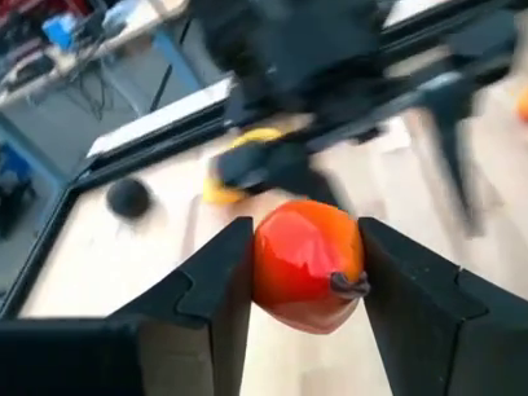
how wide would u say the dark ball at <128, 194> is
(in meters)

0.058 meters

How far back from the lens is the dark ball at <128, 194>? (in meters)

0.563 meters

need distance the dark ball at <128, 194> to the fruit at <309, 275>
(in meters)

0.513 meters

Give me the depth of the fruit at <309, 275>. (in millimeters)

89 millimeters

